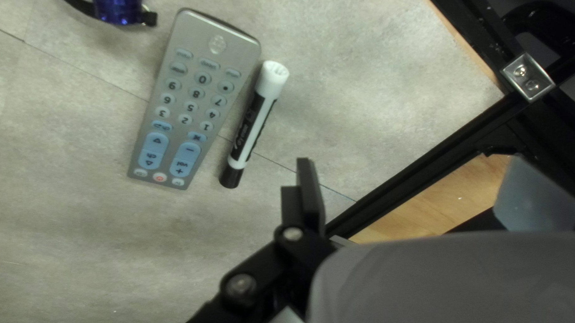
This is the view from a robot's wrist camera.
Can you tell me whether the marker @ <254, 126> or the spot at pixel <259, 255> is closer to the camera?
The spot at pixel <259, 255>.
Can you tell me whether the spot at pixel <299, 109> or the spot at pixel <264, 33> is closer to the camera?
The spot at pixel <264, 33>.
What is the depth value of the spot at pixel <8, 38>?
7.9 inches.
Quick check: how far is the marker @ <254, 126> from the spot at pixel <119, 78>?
3.8 inches.
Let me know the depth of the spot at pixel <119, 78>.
8.9 inches.
